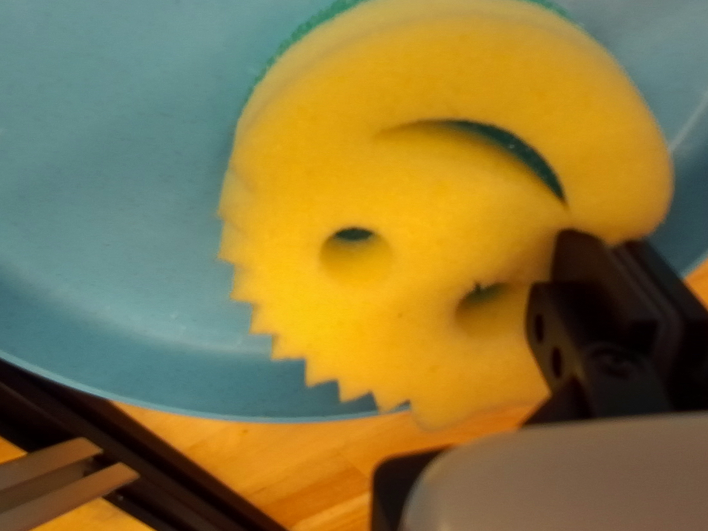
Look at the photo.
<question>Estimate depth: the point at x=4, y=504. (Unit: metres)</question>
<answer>The point at x=4, y=504 sits about 0.168 metres away.</answer>
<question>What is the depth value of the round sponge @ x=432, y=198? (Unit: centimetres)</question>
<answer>It's roughly 14.6 centimetres from the lens.</answer>
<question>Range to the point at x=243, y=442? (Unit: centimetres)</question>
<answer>Roughly 24.9 centimetres from the viewpoint.</answer>
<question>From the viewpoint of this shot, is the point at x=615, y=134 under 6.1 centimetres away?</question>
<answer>no</answer>
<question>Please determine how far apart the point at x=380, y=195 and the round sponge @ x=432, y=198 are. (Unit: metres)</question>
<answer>My estimate is 0.011 metres.</answer>
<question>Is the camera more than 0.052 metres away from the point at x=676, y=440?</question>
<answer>yes</answer>
